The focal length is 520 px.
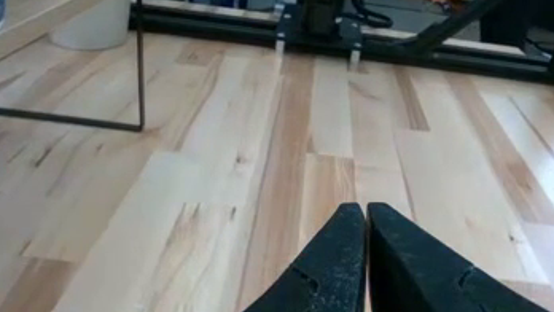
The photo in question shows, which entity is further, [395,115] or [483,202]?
[395,115]

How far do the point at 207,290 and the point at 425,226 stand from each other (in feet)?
0.64

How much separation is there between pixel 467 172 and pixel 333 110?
0.586 ft

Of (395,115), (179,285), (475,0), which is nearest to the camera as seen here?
(179,285)

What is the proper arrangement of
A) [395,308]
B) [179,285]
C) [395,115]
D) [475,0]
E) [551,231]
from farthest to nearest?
[475,0], [395,115], [551,231], [179,285], [395,308]

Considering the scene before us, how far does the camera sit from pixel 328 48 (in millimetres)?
765

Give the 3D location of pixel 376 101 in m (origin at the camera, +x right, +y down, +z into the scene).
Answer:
(0.131, -0.072, 0.666)

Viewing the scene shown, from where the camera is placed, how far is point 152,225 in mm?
395

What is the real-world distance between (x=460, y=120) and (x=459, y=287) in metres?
0.62

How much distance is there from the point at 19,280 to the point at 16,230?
0.178ft

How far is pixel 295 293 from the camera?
0.07 meters

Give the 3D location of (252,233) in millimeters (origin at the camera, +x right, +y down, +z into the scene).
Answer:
(-18, 59, 400)

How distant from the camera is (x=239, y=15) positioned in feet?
2.79

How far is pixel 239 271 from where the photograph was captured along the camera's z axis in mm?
361

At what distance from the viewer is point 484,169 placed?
53.2 centimetres

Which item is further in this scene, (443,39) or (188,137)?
(443,39)

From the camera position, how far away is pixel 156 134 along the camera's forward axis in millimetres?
521

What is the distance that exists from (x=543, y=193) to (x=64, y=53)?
601mm

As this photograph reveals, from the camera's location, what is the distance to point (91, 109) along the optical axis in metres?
0.56

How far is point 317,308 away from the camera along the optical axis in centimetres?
6.3

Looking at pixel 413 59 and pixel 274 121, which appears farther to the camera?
pixel 413 59

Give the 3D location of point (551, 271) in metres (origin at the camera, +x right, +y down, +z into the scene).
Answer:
(0.216, 0.091, 0.392)

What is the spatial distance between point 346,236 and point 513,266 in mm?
360
